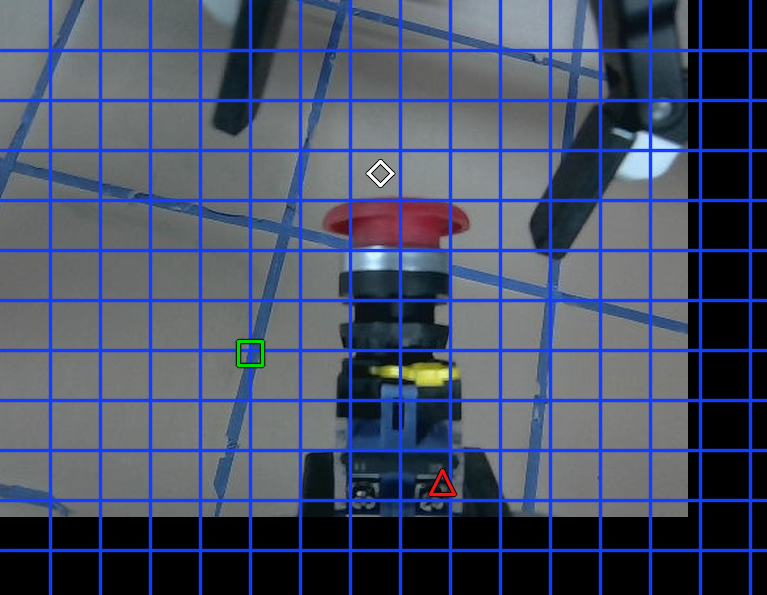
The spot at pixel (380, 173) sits 20.7 inches from the camera.
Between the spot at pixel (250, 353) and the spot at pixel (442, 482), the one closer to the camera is the spot at pixel (442, 482).
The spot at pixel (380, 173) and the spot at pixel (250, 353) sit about 7.3 inches from each other.
